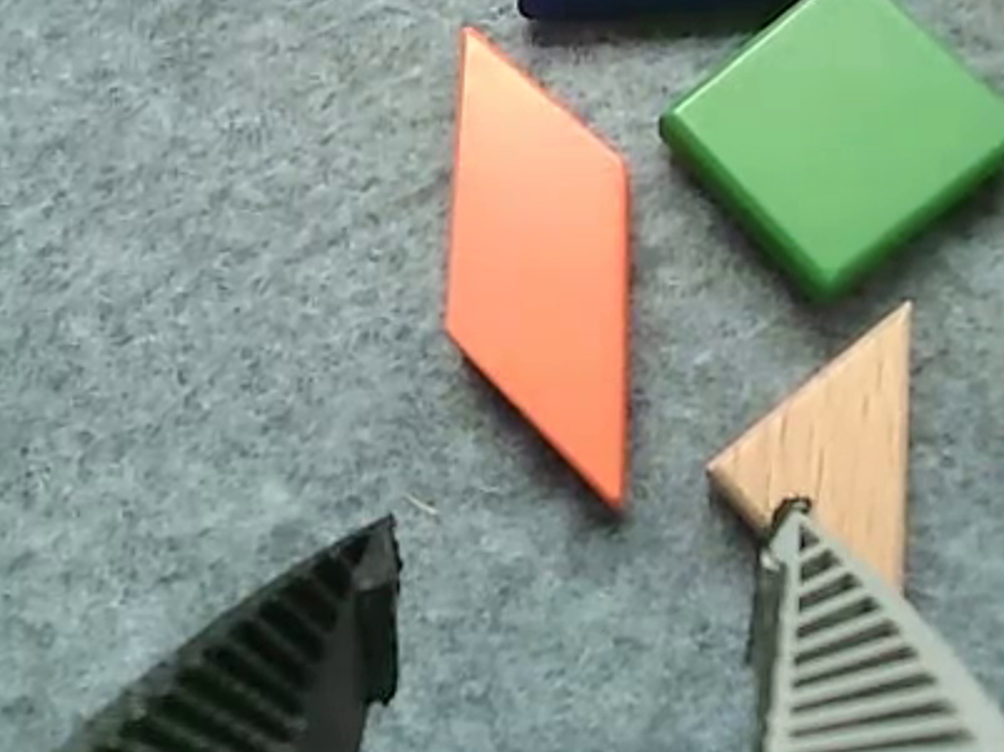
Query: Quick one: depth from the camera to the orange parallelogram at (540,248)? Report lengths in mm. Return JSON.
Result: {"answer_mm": 159}
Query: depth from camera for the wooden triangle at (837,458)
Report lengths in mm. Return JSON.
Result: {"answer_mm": 146}
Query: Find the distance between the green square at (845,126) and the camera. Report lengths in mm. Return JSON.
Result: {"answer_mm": 155}
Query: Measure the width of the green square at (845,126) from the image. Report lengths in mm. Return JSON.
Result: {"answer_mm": 36}
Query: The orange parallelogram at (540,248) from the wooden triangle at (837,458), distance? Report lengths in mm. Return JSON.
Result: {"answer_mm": 49}
